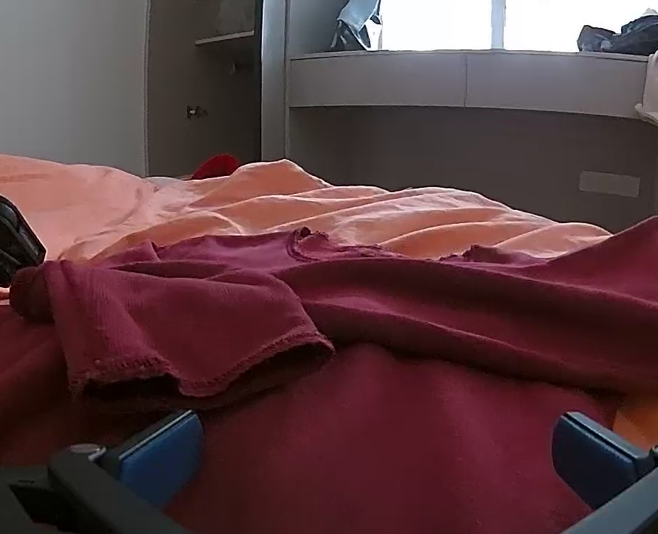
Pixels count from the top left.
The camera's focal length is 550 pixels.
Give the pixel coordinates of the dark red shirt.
[409, 415]
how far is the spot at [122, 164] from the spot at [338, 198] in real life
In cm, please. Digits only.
157.4
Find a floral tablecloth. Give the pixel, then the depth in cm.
no floral tablecloth in view
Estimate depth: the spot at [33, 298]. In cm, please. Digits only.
21.4
